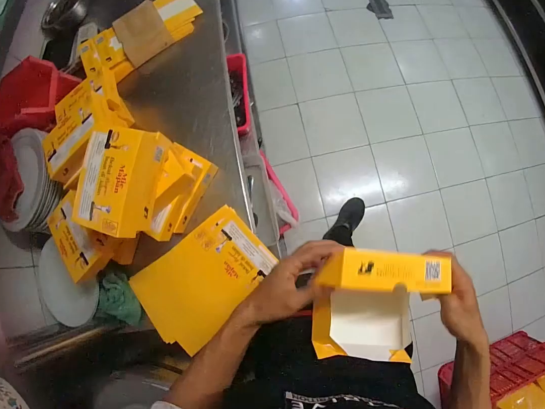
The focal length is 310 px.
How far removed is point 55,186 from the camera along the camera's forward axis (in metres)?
0.538

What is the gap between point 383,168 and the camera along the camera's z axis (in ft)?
4.677

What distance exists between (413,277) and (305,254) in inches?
5.72

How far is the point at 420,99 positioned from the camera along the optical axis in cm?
143.1

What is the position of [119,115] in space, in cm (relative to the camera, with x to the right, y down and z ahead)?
(-33.4, -19.0, 59.0)

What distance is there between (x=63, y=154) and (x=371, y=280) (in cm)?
56.4

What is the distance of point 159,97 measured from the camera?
73.3cm

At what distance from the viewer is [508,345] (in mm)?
1155

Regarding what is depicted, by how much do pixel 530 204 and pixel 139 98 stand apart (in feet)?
6.217

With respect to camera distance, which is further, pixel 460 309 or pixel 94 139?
pixel 94 139

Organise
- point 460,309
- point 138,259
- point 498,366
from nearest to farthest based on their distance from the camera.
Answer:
point 460,309 → point 138,259 → point 498,366

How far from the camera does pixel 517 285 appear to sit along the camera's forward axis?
49.50 inches

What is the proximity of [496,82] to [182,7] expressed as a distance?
1706 mm

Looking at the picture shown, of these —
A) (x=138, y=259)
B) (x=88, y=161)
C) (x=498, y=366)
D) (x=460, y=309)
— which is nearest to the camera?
(x=460, y=309)

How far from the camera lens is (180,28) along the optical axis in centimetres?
67.2

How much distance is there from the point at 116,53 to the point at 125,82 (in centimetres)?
13.7

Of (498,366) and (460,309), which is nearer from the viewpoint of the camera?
(460,309)

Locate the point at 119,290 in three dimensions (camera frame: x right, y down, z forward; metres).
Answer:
(-0.326, 0.174, 0.575)

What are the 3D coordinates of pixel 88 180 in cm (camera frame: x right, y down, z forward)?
(-28.2, -3.8, 41.0)

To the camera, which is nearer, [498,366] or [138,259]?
[138,259]

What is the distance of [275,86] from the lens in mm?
1522

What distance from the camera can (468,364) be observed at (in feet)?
1.077

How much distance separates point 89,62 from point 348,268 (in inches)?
31.67
